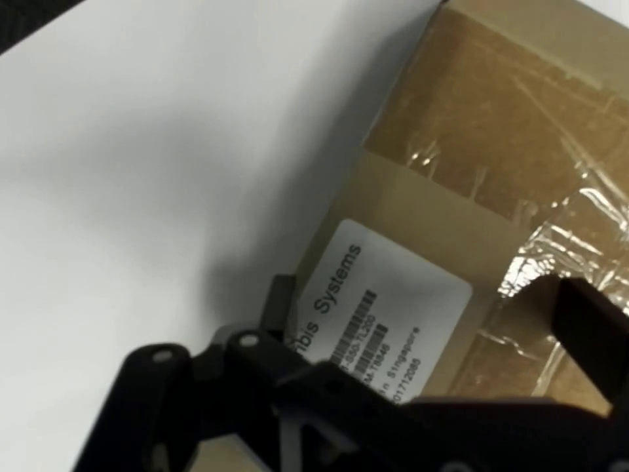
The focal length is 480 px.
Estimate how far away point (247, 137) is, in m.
0.210
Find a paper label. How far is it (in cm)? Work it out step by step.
Position in the image: (381, 302)
Endpoints: (310, 279), (443, 348)
Size in pixels = √((443 − 310)² + (348 − 279)²) = 150 px
Physical size ≈ 5.0 cm
Depth = focal length × physical size ÷ size in pixels = 480 × 5.0 ÷ 150 = 16.0 cm
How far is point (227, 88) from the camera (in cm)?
20.8
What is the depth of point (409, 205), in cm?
15.7
